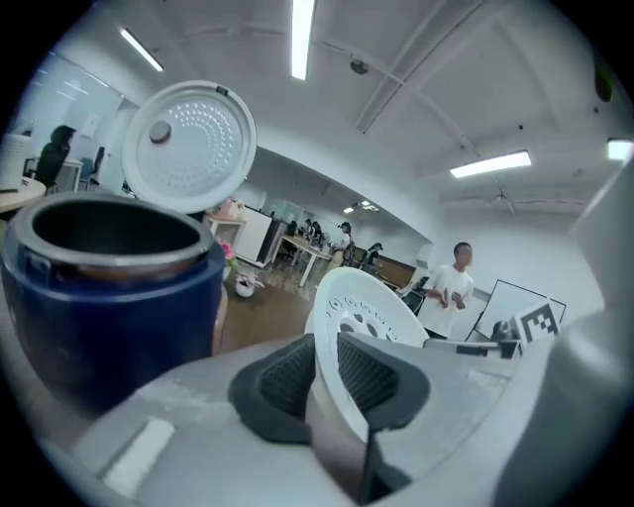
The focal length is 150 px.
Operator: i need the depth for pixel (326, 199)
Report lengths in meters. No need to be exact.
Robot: 5.06 meters
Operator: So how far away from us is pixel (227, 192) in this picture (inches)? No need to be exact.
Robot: 10 inches
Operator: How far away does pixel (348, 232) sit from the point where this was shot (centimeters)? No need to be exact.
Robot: 292 centimeters
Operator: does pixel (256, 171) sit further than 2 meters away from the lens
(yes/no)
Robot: yes
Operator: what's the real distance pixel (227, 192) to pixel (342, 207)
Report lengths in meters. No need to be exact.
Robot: 5.33 meters
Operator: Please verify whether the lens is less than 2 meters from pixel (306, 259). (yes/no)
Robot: no
